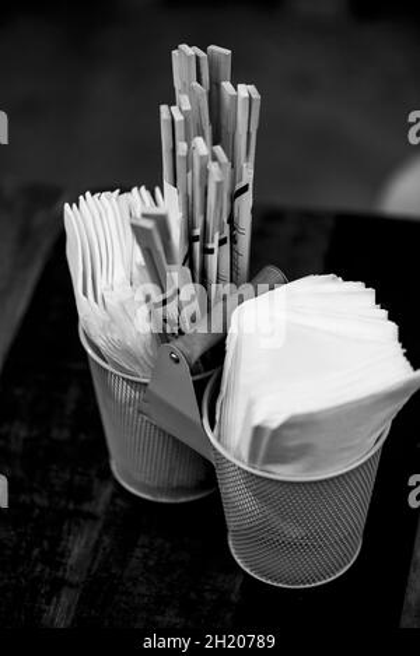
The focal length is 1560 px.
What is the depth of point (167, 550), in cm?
86.6
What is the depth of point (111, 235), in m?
0.84
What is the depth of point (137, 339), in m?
0.82
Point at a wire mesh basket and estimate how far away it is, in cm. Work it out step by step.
Position in the image: (293, 515)
Opposite edges: (203, 423), (357, 551)
Apparent size = sqrt((357 - 203)^2 + (551 - 423)^2) = 200 px
Real size ≈ 10.5 cm
Depth = focal length * real size / apparent size = 1560 * 10.5 / 200 = 81.9 cm
